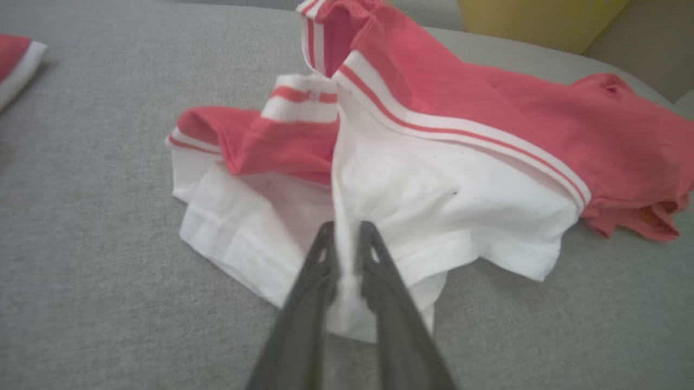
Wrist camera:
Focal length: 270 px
The point at (390,104): less than 8.8 cm from camera? Reply YES or NO. NO.
The point at (639,340) and the point at (299,159): which is further from the camera? The point at (639,340).
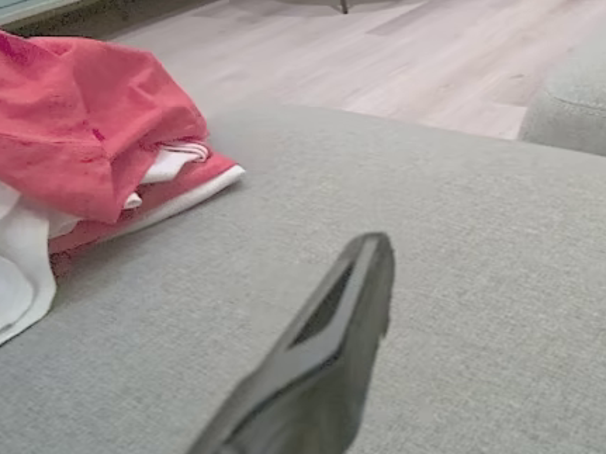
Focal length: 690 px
The point at (103,176): less than 20 cm from camera? Reply YES or NO. NO.
The point at (287,412) and the point at (581,397): which is further from the camera? The point at (581,397).
